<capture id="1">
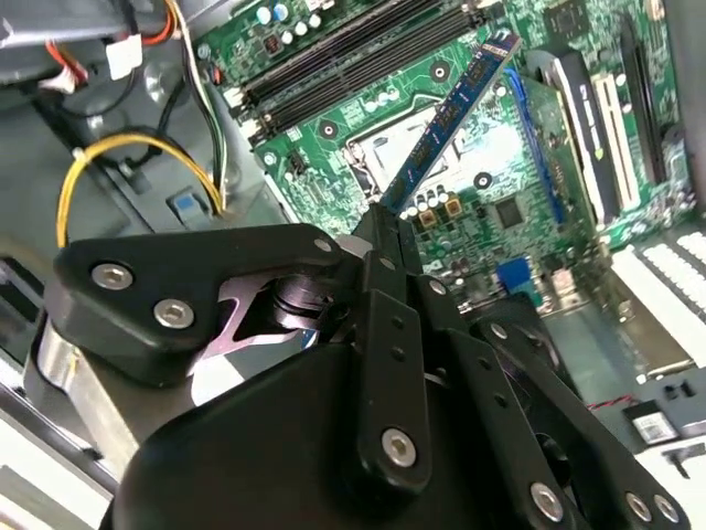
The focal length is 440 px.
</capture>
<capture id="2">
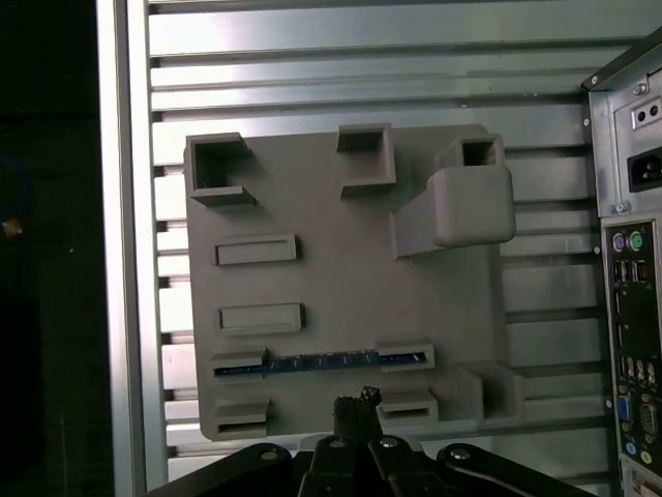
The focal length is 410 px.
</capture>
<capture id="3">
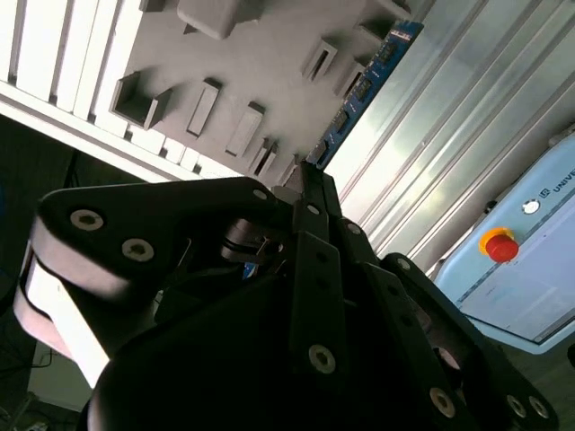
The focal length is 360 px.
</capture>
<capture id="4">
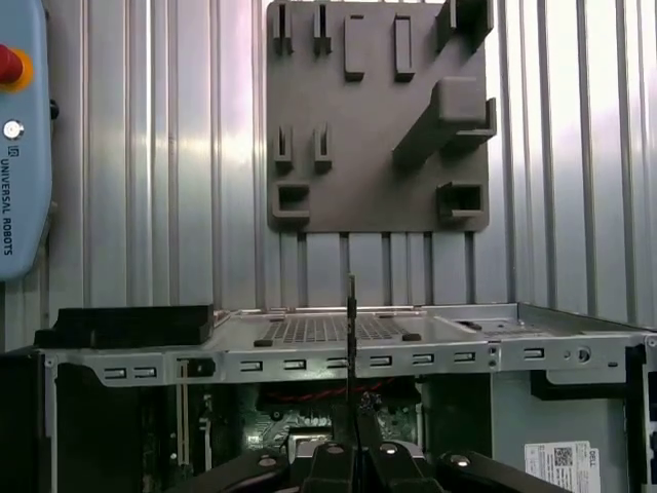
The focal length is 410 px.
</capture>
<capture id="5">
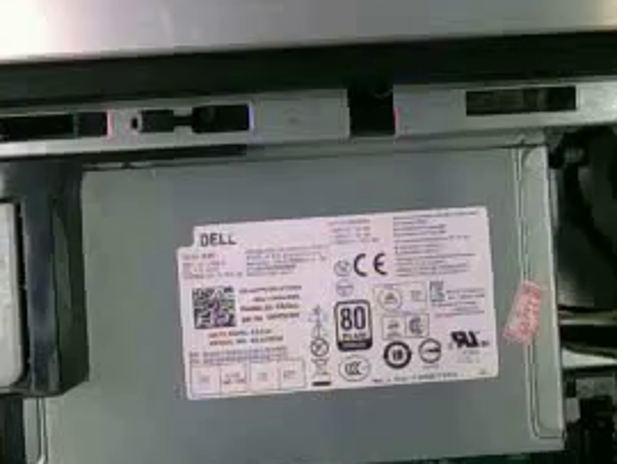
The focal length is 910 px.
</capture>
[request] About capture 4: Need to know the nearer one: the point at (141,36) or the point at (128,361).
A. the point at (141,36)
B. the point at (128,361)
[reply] B. the point at (128,361)
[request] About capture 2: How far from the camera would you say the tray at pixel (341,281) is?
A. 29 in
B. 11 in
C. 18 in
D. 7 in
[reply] B. 11 in
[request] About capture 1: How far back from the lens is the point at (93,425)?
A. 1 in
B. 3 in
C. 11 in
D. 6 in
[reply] B. 3 in
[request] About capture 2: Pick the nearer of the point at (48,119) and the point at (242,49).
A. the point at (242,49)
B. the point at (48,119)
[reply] A. the point at (242,49)
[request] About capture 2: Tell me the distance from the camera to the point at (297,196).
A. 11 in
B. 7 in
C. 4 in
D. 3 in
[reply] A. 11 in
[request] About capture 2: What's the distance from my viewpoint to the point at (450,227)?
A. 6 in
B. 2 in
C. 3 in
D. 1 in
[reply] A. 6 in
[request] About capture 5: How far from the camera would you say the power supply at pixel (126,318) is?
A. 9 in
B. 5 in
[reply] A. 9 in
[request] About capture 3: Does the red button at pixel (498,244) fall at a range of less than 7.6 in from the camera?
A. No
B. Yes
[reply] A. No
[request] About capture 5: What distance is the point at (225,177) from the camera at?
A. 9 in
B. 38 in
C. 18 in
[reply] A. 9 in
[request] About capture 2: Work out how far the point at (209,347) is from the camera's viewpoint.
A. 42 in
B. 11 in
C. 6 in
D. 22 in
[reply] B. 11 in
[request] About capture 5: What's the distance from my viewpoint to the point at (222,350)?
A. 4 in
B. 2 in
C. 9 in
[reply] C. 9 in
